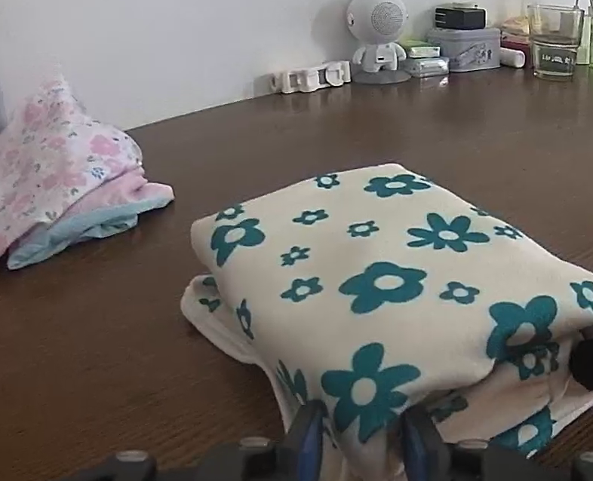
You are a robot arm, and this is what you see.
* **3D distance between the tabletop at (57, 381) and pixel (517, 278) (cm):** 21.9
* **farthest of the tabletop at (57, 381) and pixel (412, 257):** tabletop at (57, 381)
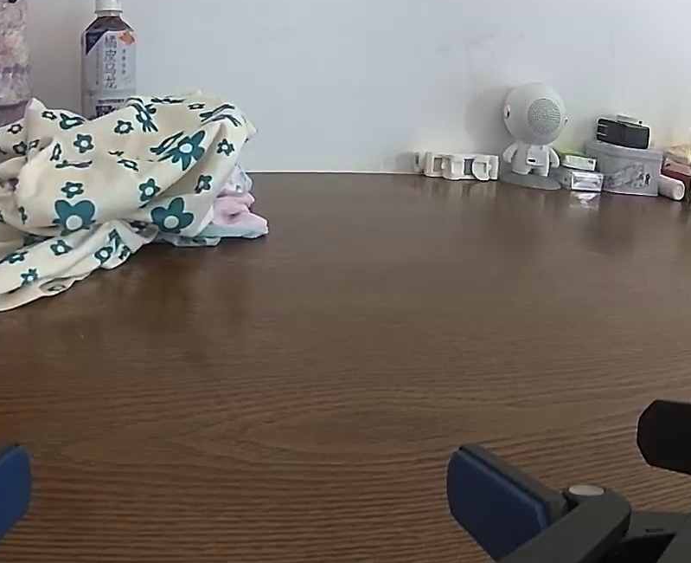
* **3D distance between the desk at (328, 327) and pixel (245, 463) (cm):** 12.7
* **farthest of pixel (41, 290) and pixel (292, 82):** pixel (292, 82)
